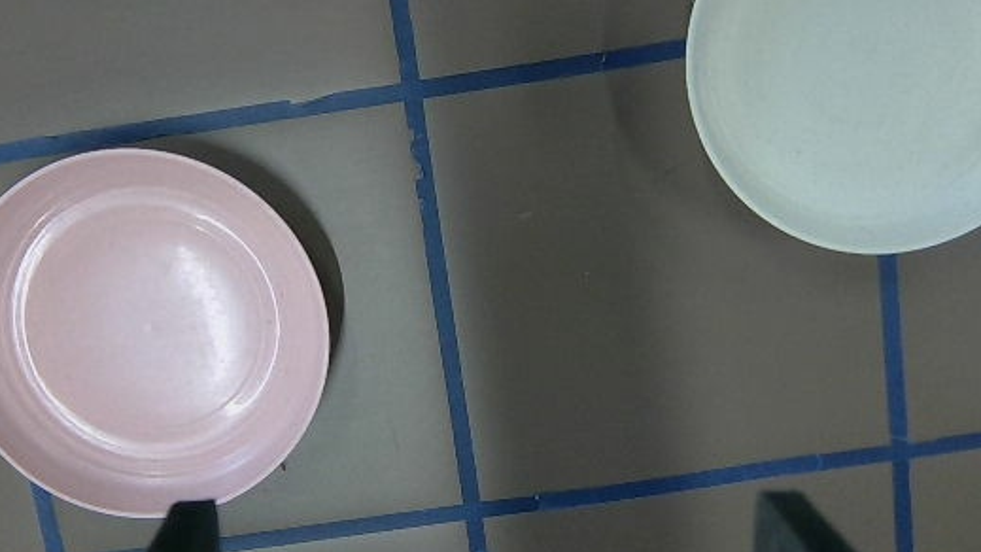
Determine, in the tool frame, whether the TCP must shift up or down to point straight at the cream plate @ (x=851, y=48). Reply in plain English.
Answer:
To aim directly at the cream plate @ (x=851, y=48), the end effector must shift, in its own frame, up.
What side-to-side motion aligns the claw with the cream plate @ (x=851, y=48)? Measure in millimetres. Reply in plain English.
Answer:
Measured sideways from the fingers, the position of the cream plate @ (x=851, y=48) is 215 mm to the right.
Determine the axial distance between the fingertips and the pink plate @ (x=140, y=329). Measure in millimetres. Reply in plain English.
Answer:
In the gripper's forward direction, the gap from the tips to the pink plate @ (x=140, y=329) measures 325 mm.
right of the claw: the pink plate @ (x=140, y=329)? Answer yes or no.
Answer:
no
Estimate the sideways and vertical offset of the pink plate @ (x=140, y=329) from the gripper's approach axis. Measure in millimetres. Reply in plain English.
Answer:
Aligning the claw with the pink plate @ (x=140, y=329) in gripper coordinates takes 165 mm to the left and 50 mm down.
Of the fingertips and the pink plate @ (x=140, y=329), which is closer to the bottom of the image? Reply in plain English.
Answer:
The fingertips are closer to the bottom edge than the pink plate @ (x=140, y=329).
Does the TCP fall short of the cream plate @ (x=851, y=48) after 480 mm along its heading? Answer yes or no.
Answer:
no
